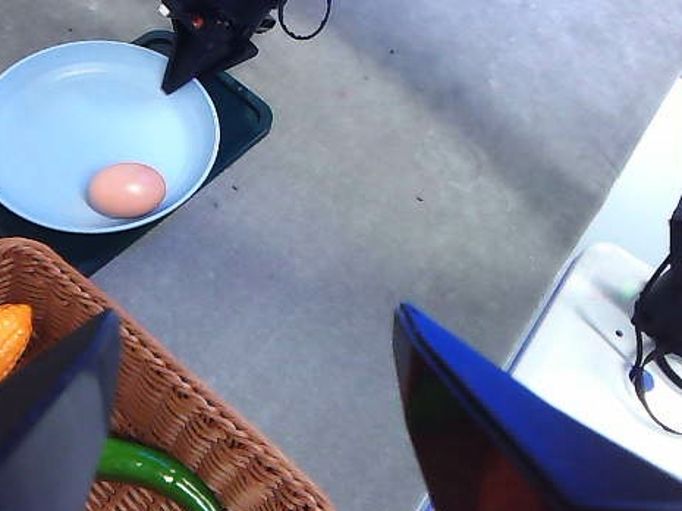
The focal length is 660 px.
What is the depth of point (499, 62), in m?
0.747
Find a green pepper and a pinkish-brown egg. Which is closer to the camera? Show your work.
Green pepper: pixel (125, 461), depth ≈ 40.3 cm
Pinkish-brown egg: pixel (125, 190), depth ≈ 51.7 cm
Compare the depths: 40.3 < 51.7
Closer to the camera: green pepper
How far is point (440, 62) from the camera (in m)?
0.732
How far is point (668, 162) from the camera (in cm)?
69.0
